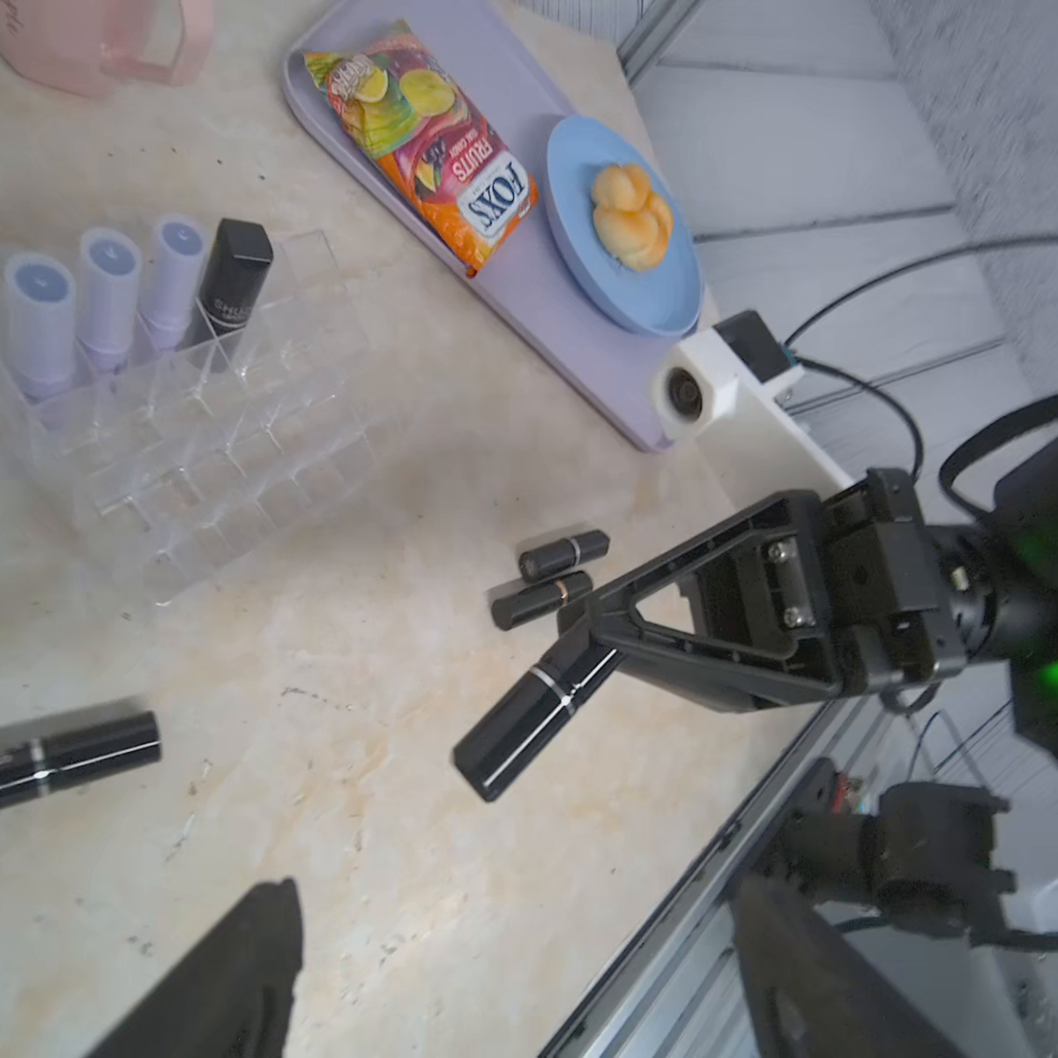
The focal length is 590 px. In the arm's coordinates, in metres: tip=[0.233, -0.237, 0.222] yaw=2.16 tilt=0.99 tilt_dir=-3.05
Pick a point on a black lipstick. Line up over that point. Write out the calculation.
Black lipstick: at (537, 711)
Where the gripper would land: (217, 835)
Error right in the picture ≈ 0.057 m
Error up in the picture ≈ 0.037 m
Picture right, in the arm's axes = (cos(yaw), sin(yaw)) = (cos(2.16), sin(2.16)) = (-0.556, 0.831)
Picture up, in the arm's axes = (-sin(yaw), cos(yaw)) = (-0.831, -0.556)
Move = error right × picture right + error up × picture up = 0.057 × (-0.556, 0.831) + 0.037 × (-0.831, -0.556) = (-0.062, 0.027) m
Goal = tip + move = (0.233, -0.237) + (-0.062, 0.027) = (0.171, -0.210) m
Length of the move = √((-0.062)² + 0.027²) = 0.068 m
Already lined up (within 0.02 m)? 0.068 ≥ 0.02, so no
